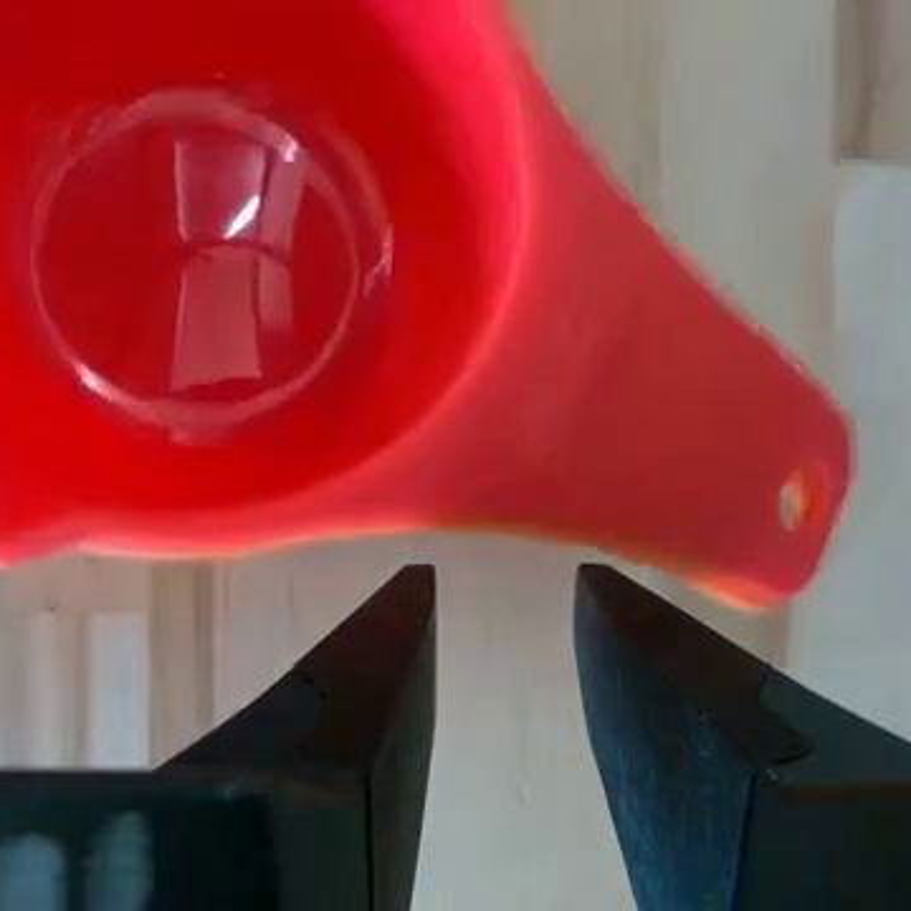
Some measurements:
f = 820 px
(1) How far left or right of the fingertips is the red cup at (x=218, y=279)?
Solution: 0.044 meters left, approximately.
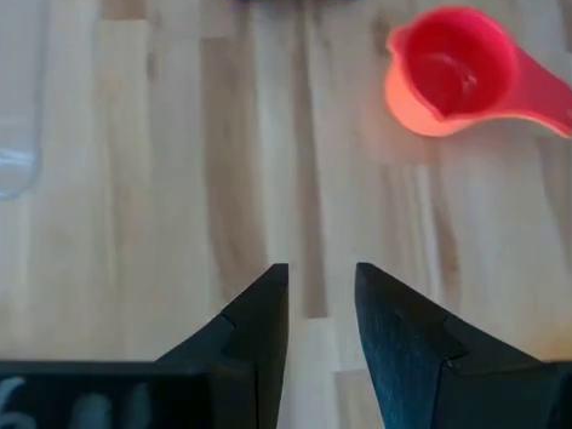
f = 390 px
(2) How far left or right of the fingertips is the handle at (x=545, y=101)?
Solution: 0.166 meters right, approximately.
